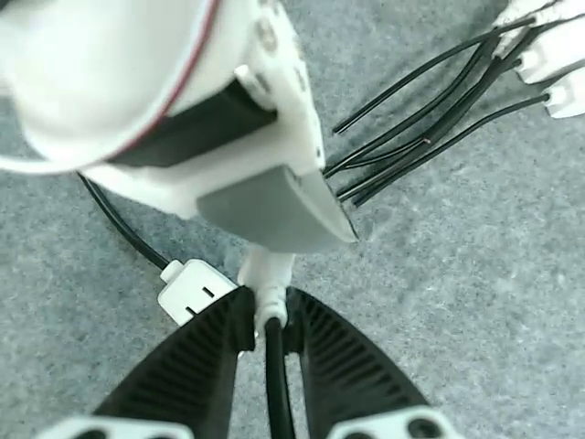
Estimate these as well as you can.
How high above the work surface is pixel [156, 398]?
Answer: Its height is 13.0 centimeters.
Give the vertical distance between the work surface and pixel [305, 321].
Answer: It's 10.8 centimeters up.
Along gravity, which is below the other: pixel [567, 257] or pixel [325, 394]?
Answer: Pixel [567, 257] is lower.
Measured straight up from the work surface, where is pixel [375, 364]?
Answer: It's 12.5 centimeters up.
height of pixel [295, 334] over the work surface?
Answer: It's 10.6 centimeters up.
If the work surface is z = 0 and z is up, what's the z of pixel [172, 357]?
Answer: Its height is 12.1 centimeters.
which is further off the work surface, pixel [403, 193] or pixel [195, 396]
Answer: It's pixel [195, 396].
